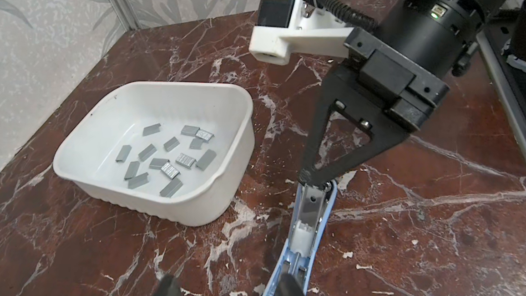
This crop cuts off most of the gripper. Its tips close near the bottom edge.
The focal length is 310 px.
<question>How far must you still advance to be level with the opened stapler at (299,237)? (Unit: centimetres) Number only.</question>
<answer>10.7</answer>
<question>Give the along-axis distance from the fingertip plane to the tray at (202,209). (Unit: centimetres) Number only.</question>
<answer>17.1</answer>
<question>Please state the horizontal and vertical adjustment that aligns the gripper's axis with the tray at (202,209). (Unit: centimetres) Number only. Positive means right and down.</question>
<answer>[-2.1, 12.5]</answer>
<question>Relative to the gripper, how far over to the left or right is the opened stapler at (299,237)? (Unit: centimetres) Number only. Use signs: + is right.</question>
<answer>5.7</answer>
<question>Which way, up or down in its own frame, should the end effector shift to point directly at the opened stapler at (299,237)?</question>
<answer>down</answer>
